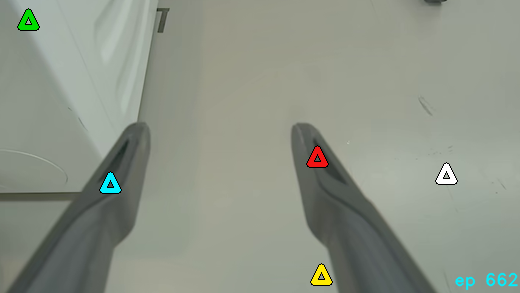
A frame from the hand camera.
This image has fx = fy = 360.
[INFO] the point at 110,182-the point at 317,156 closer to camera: The point at 110,182.
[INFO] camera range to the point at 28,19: 9.3 inches.
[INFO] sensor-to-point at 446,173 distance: 21.9 inches.
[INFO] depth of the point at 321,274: 18.0 inches.
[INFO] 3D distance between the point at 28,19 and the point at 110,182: 9.0 inches.
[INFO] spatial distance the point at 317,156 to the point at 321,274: 15.3 inches.
